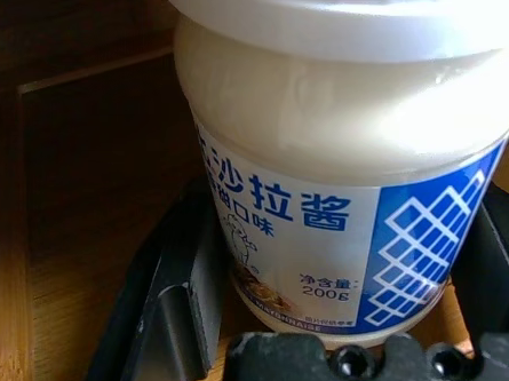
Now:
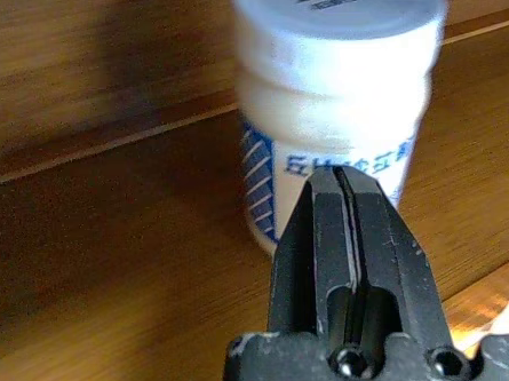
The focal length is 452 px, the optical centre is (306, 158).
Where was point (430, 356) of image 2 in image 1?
on the gripper
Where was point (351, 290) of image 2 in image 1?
on the gripper
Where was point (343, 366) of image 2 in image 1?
on the gripper
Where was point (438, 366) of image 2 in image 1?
on the gripper
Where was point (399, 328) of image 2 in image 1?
on the gripper
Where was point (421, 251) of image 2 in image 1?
on the gripper
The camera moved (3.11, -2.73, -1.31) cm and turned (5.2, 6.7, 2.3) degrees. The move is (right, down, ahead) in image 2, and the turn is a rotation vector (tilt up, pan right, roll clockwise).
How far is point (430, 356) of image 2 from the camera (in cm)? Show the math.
Match in image 1: it moves with the camera, so can't triangulate
Depth ≈ 6.2 cm
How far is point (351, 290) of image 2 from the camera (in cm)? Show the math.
Match in image 1: it moves with the camera, so can't triangulate
Depth ≈ 7.3 cm
